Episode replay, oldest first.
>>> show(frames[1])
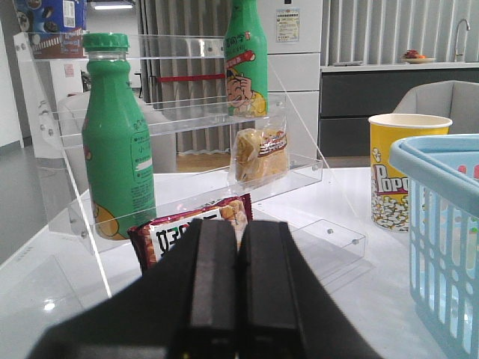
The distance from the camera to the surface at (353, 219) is 651 millimetres.
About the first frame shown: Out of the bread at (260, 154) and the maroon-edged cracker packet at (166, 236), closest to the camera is the maroon-edged cracker packet.
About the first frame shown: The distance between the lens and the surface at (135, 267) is 520 millimetres.
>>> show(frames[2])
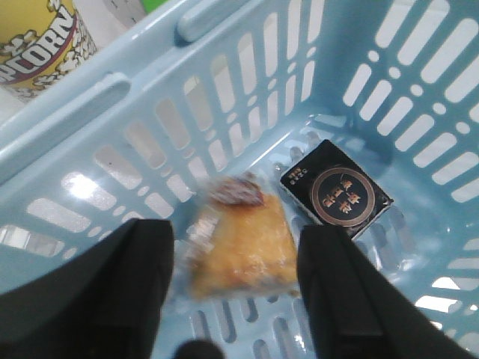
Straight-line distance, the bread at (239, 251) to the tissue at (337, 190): 96 millimetres.
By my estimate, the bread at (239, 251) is 247 millimetres from the camera.
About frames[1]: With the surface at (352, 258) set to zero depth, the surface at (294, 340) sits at -458 millimetres.
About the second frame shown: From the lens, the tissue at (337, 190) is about 290 millimetres away.
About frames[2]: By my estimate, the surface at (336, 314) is 78 millimetres from the camera.
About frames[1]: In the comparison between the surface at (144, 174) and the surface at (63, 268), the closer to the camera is the surface at (144, 174).
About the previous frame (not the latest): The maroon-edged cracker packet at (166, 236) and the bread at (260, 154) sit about 184 millimetres from each other.
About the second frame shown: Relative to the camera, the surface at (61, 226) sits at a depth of 204 millimetres.
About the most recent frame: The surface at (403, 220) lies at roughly 303 millimetres from the camera.
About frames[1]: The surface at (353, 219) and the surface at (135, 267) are 375 millimetres apart.
